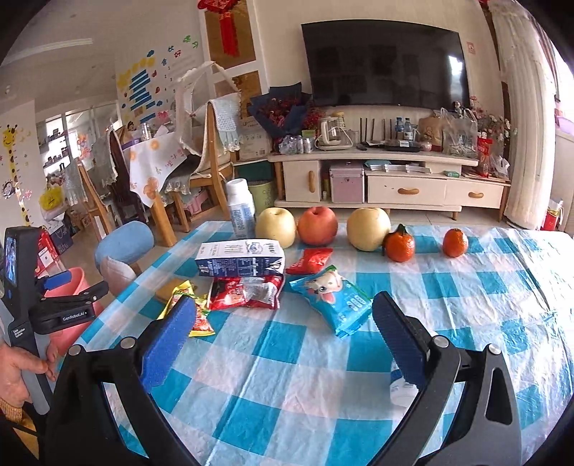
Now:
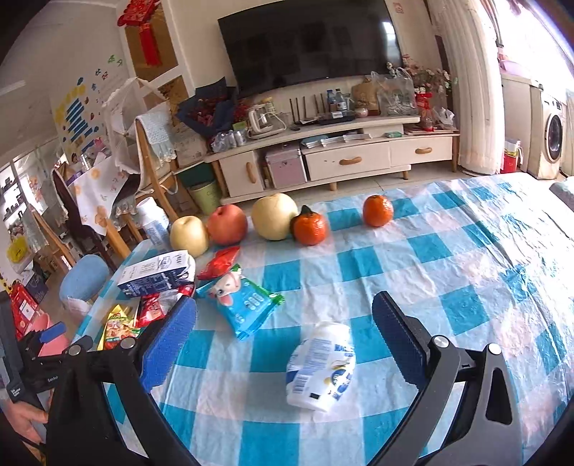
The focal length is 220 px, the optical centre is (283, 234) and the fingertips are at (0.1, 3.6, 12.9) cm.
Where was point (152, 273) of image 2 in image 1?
[241, 256]
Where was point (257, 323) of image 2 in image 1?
[356, 324]
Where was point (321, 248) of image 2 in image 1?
[407, 266]
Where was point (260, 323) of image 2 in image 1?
[360, 325]
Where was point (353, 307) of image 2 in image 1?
[437, 321]
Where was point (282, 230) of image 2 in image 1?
[376, 243]
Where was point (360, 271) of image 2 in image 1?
[442, 292]
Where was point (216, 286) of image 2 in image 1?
[317, 283]
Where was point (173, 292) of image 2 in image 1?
[259, 280]
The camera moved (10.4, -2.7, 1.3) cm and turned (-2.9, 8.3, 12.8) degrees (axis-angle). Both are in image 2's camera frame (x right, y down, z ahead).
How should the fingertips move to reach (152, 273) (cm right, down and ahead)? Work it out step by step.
In image 1: (241, 256)
Lens distortion: too large to triangulate
Estimated depth ≈ 29.2 cm
Right of the camera ≈ -20.3 cm
Down from the camera ≈ 6.1 cm
Offset = (right, down, depth) − fingertips = (-20.3, 6.1, 29.2) − (0.1, 3.6, 12.9) = (-20.4, 2.5, 16.3) cm
Between the fingers? no
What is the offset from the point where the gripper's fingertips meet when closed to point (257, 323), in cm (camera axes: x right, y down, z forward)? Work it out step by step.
In image 1: (356, 324)
Lens distortion: too large to triangulate
Estimated depth ≈ 24.2 cm
Right of the camera ≈ -3.1 cm
Down from the camera ≈ 10.5 cm
Offset = (right, down, depth) − fingertips = (-3.1, 10.5, 24.2) − (0.1, 3.6, 12.9) = (-3.2, 6.9, 11.3) cm
Between the fingers? no
